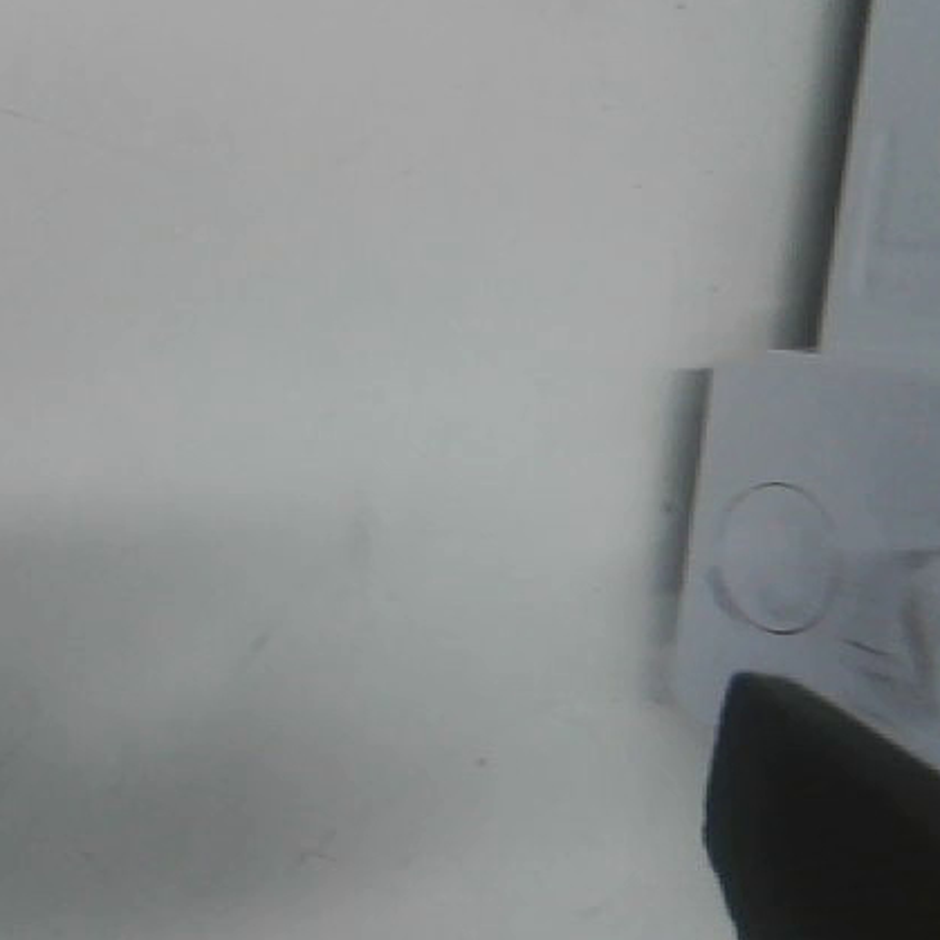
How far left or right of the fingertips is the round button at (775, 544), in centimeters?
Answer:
11.5 cm to the right
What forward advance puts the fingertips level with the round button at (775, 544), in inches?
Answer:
approximately 5.8 in
